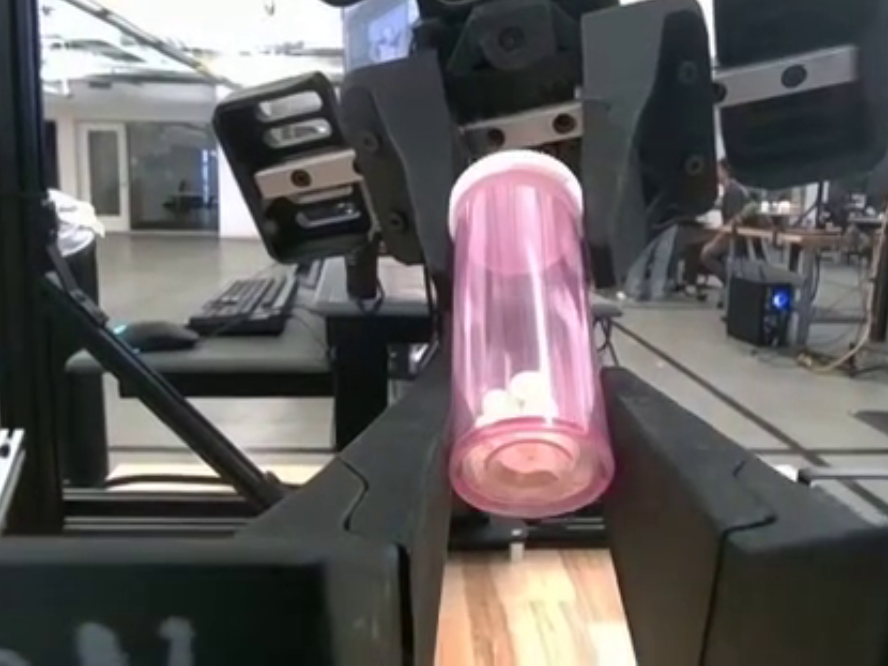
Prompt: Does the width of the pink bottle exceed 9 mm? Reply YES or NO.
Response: YES.

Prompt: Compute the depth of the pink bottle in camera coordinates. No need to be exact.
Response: 89 mm.

